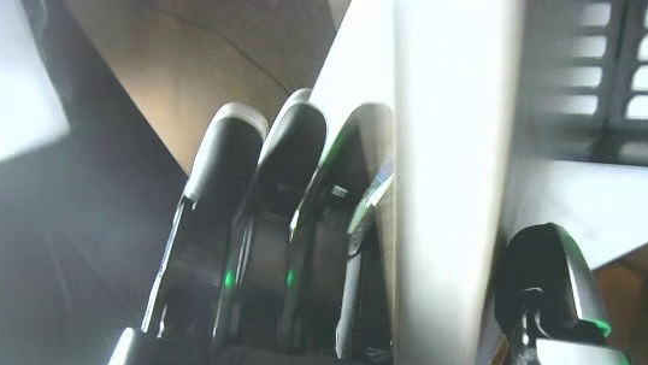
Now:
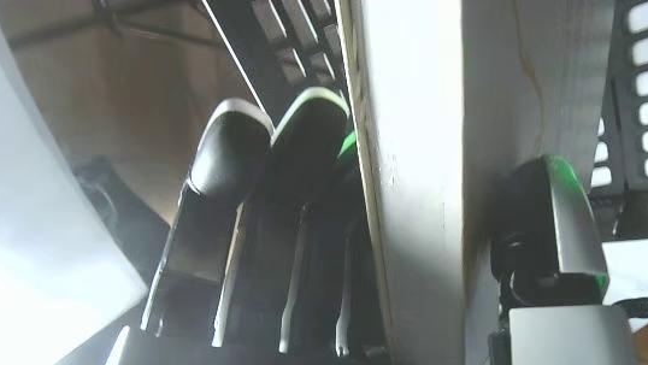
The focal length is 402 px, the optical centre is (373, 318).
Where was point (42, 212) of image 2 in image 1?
out of view
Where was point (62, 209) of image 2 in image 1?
out of view
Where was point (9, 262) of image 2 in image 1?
out of view
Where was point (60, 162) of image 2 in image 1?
out of view
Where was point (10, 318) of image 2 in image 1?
out of view
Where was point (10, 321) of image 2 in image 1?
out of view
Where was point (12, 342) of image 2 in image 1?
out of view
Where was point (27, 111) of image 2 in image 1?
out of view
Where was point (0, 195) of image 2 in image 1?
out of view
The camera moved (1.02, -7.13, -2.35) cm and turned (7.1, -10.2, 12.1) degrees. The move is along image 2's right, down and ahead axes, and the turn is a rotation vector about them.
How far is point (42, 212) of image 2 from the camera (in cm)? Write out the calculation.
Same point in image 1: out of view, so can't triangulate
Depth ≈ 63.8 cm
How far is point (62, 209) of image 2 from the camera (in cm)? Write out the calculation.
Same point in image 1: out of view, so can't triangulate
Depth ≈ 65.4 cm
